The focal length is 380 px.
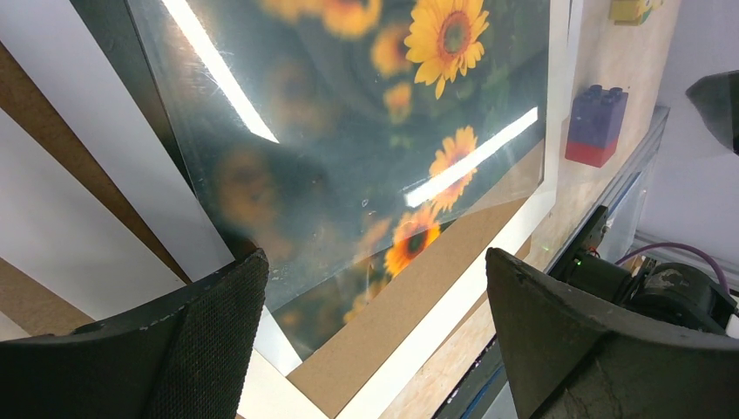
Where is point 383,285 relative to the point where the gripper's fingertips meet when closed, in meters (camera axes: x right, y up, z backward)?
(0.005, -0.024, -0.068)

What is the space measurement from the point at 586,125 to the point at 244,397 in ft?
1.05

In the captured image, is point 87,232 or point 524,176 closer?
point 87,232

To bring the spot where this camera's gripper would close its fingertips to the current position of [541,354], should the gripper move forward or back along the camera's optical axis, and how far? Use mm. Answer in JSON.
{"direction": "back", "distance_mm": 51}

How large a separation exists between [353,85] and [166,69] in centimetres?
6.9

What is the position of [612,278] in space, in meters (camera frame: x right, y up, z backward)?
(0.268, -0.079, -0.423)

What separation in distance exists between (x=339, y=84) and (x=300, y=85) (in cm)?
1.8

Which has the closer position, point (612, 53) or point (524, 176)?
point (524, 176)

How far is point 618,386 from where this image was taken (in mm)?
67

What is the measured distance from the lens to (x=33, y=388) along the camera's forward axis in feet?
0.17

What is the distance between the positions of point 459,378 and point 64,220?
358 millimetres

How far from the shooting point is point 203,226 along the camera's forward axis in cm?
13.0

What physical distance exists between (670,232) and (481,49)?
0.71 m

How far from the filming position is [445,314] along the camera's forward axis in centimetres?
28.9

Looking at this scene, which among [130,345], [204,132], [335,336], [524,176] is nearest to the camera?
[130,345]

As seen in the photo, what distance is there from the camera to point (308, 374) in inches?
7.82

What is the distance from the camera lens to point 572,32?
0.869 feet

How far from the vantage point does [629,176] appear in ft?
1.78

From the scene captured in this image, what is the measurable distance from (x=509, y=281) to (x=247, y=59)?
4.35 inches

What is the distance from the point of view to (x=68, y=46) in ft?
0.30

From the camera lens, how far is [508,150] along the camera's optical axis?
0.863 ft

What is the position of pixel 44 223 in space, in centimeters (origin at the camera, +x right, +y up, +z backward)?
(-8.8, -0.4, -9.9)

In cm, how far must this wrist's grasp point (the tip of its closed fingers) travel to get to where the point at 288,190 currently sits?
4.4

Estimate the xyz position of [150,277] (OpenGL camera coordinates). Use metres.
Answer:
(-0.074, -0.022, -0.123)

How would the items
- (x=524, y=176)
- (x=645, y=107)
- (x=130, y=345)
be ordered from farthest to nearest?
(x=645, y=107)
(x=524, y=176)
(x=130, y=345)

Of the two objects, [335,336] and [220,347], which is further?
[335,336]

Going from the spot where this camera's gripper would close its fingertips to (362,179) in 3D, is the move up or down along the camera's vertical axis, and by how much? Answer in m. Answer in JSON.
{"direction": "up", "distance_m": 0.033}
